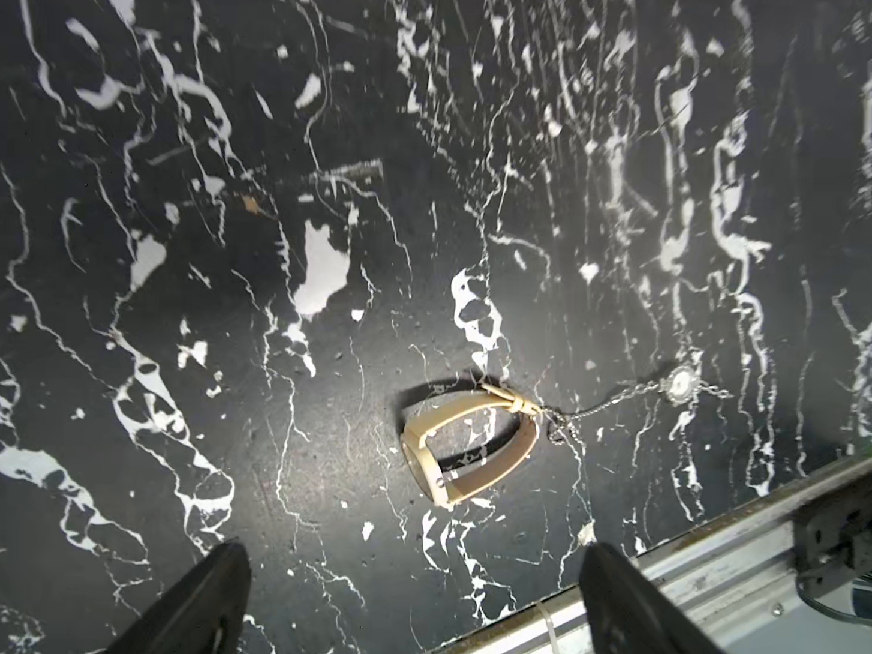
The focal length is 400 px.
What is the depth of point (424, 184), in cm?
19.6
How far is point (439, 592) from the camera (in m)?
0.237
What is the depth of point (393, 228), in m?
0.196
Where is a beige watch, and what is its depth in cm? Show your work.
Pixel: (492, 399)
Edges: (454, 398), (497, 481)
Span in pixels = sqrt((497 - 454)^2 + (481 - 398)^2) = 93 px
True span ≈ 4.9 cm
Depth = focal length * true span / span in pixels = 400 * 4.9 / 93 = 21.1 cm
